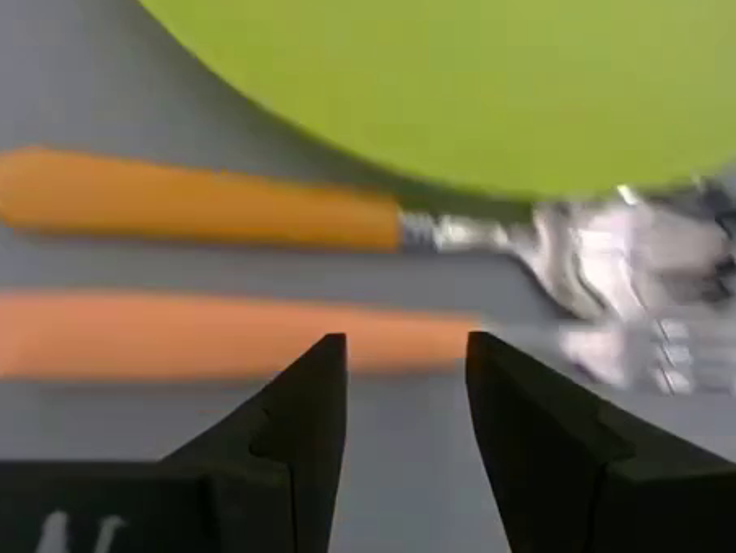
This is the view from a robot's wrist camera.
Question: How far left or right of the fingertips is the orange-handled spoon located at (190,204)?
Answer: About 0.049 metres left, I think.

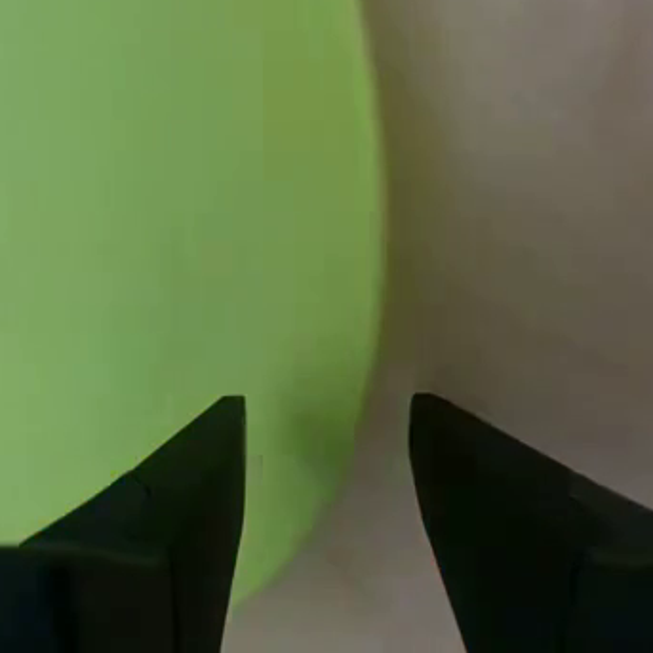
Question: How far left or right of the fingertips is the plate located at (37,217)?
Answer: About 0.064 metres left, I think.

